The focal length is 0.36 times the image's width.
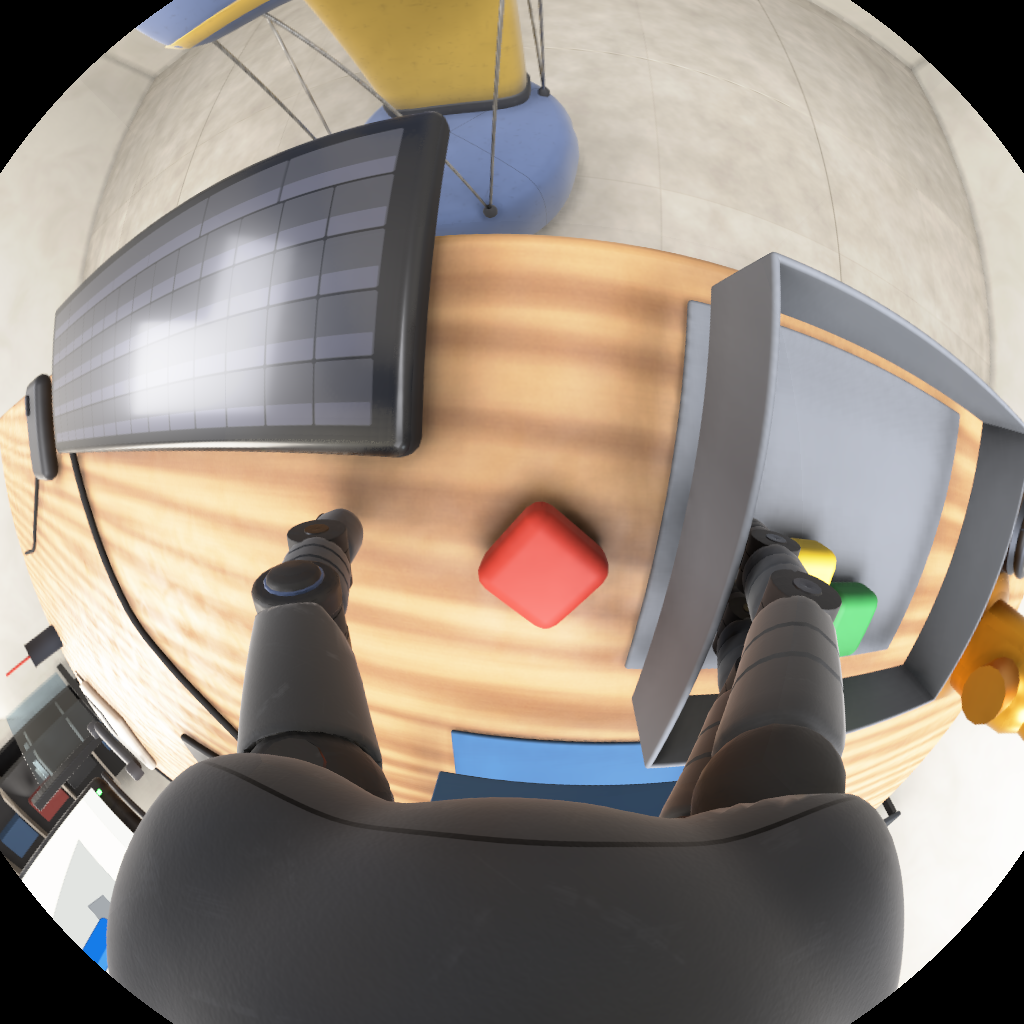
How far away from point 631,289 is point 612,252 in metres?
0.019

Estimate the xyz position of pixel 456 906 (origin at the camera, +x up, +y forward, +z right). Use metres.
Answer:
(-0.028, 0.015, -0.004)

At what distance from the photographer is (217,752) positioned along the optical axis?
32.6 cm

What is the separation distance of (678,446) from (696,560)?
2.16 inches

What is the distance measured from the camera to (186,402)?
144 mm

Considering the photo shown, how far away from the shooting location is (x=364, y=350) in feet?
0.427

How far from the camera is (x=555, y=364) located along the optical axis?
0.146 meters

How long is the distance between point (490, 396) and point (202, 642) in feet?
1.080

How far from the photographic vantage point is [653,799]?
165 mm

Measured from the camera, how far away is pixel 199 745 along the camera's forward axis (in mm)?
323

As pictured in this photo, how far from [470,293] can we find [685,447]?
0.376 feet

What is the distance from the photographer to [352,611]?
198mm

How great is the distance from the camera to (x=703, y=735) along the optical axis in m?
0.075

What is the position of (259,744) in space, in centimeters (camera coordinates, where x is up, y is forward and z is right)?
(-3.9, 4.3, -4.3)

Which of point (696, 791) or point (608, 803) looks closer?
point (696, 791)

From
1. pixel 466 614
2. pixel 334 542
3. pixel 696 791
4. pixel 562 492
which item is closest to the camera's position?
pixel 696 791

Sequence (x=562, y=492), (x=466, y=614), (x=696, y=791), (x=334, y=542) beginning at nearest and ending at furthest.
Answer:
(x=696, y=791) < (x=334, y=542) < (x=562, y=492) < (x=466, y=614)

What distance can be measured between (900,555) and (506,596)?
26.2 centimetres

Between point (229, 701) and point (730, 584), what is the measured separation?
424 millimetres

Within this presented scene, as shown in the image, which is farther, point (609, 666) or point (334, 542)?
point (609, 666)

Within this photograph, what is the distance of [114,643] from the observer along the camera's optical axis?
0.297m

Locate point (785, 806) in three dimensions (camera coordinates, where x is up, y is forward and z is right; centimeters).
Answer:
(-3.3, 2.4, 3.1)

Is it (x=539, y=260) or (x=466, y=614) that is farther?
(x=466, y=614)
